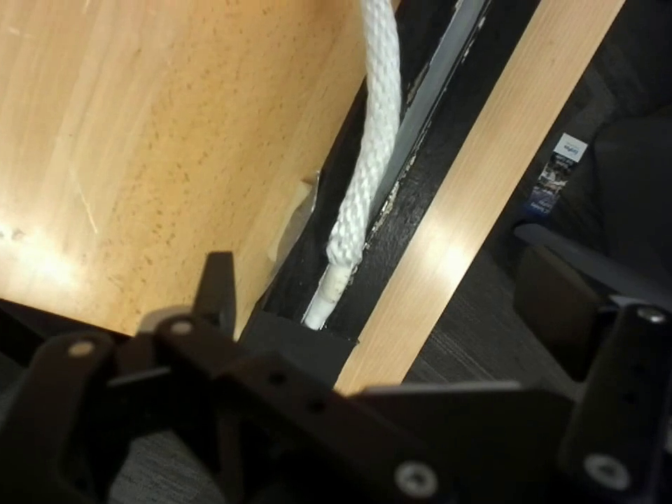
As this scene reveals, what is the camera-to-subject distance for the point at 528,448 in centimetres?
8.2

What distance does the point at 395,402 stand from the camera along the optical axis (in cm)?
9.1

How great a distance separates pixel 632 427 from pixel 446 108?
237 millimetres

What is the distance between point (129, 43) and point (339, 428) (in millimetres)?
282

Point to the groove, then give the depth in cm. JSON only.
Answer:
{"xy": [444, 71], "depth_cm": 28.2}

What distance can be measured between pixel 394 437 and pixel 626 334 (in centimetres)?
5.7

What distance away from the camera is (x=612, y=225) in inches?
54.08

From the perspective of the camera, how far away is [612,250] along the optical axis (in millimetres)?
1410

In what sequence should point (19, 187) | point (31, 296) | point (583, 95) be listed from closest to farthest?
1. point (19, 187)
2. point (31, 296)
3. point (583, 95)

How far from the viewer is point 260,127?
32.2cm

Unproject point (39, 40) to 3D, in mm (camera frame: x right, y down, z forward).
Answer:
(-163, -117, 275)

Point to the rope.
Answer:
(376, 132)

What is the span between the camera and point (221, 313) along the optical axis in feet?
0.388

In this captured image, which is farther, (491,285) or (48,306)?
(491,285)

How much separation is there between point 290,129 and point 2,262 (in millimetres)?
199

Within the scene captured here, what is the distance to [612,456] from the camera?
0.072 meters

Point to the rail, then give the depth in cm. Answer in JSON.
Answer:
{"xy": [446, 141], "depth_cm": 29.7}

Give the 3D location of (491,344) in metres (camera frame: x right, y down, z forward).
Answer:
(0.451, 0.268, 1.523)

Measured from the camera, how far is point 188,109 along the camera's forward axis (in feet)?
1.007
